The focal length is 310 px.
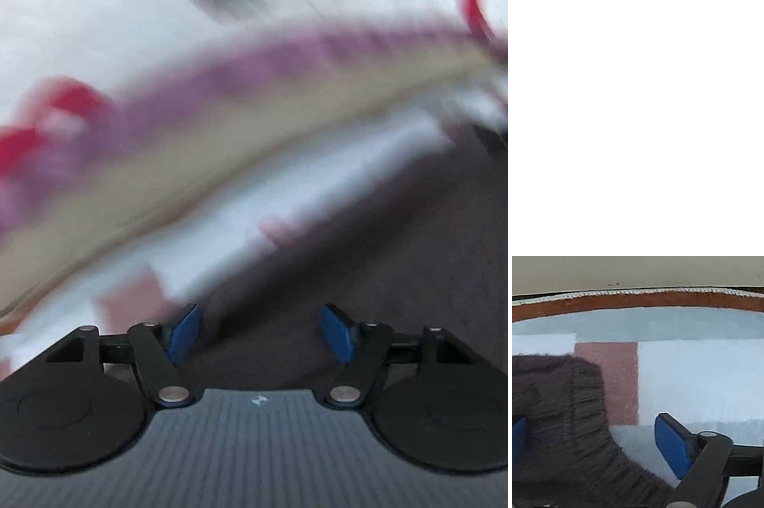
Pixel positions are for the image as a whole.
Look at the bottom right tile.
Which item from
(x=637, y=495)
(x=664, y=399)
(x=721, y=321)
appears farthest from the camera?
(x=721, y=321)

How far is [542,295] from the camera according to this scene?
0.828 ft

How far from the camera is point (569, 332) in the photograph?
0.229 m

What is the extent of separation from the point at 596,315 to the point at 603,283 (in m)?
0.028

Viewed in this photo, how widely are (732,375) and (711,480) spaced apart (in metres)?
0.140

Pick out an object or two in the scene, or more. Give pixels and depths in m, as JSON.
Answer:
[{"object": "mat", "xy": [718, 378], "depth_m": 0.202}]

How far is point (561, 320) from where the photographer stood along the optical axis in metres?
0.237

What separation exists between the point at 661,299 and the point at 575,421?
5.54 inches

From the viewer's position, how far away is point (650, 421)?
18.5 centimetres

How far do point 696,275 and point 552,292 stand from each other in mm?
122

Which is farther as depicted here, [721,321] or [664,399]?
[721,321]

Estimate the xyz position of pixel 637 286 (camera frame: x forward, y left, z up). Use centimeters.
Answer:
(24.8, -0.1, 7.8)

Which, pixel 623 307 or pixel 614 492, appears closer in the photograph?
pixel 614 492

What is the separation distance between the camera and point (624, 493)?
13.6 centimetres

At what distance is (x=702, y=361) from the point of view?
21.1cm

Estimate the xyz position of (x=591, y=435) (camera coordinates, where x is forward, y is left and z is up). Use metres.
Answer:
(0.146, 0.022, -0.026)

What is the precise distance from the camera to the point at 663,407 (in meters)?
0.191

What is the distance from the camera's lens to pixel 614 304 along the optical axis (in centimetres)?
24.3
